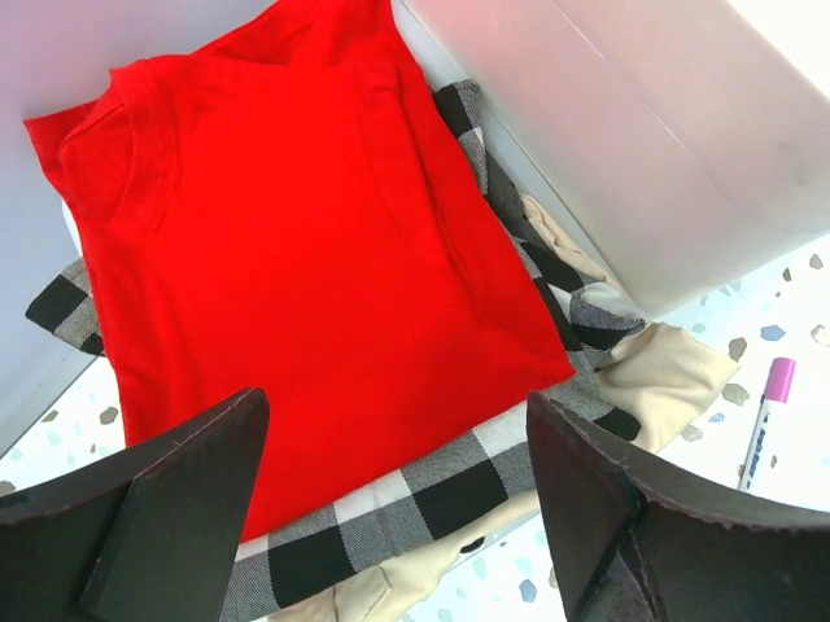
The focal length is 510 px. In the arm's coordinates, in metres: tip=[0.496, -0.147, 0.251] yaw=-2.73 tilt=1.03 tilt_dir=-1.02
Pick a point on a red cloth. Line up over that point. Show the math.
Red cloth: pixel (292, 236)
Going straight down, the gripper lands at: (442, 400)
Error right in the image ≈ -0.094 m
Error up in the image ≈ 0.095 m
Image right, in the arm's axes = (cos(yaw), sin(yaw)) = (cos(-2.73), sin(-2.73)) = (-0.916, -0.400)
Image up, in the arm's axes = (-sin(yaw), cos(yaw)) = (0.400, -0.916)
Move = error right × image right + error up × image up = -0.094 × (-0.916, -0.400) + 0.095 × (0.400, -0.916) = (0.124, -0.049) m
Target = tip + move = (0.496, -0.147) + (0.124, -0.049) = (0.620, -0.196) m
Length of the move = √(0.124² + (-0.049)²) = 0.133 m
Lined up before moving (within 0.02 m)? 0.133 ≥ 0.02, so no
